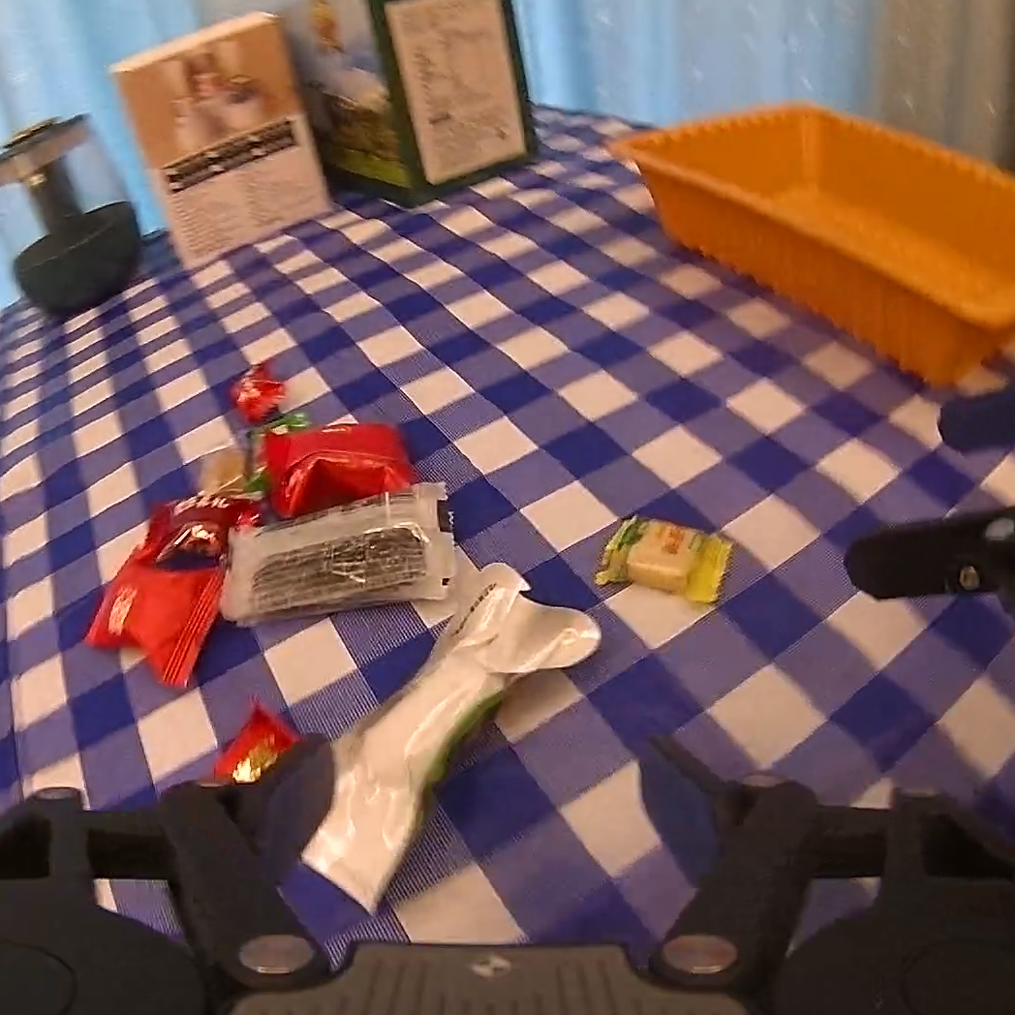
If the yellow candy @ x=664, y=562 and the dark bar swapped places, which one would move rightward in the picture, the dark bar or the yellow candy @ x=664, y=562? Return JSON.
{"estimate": "the dark bar"}

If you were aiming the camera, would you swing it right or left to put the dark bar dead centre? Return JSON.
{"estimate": "left"}

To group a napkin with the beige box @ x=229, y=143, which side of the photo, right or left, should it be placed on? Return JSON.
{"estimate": "left"}

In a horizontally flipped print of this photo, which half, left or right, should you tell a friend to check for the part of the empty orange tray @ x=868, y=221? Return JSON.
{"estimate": "left"}

